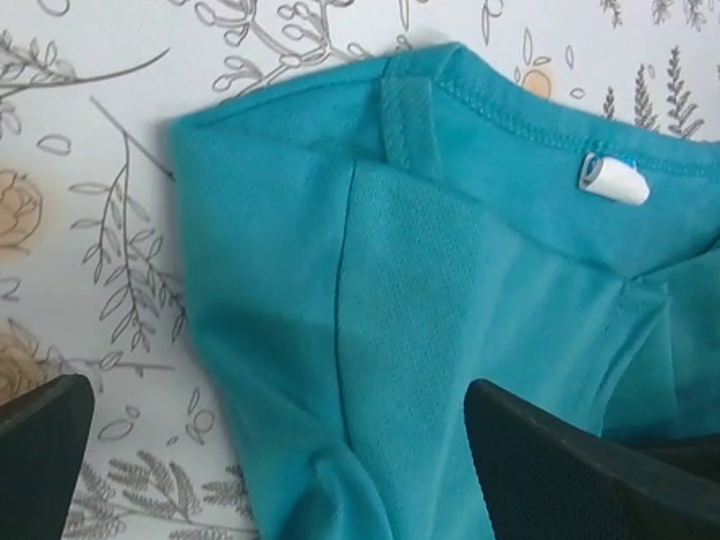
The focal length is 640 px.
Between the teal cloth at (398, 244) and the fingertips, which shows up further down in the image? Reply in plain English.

In the image, the fingertips appear further down.

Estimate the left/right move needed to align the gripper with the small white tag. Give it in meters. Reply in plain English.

Should be 0.112 metres right.

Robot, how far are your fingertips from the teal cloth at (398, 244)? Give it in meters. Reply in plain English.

I'd put it at 0.055 metres.

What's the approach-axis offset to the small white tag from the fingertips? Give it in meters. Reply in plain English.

0.090 metres or so.

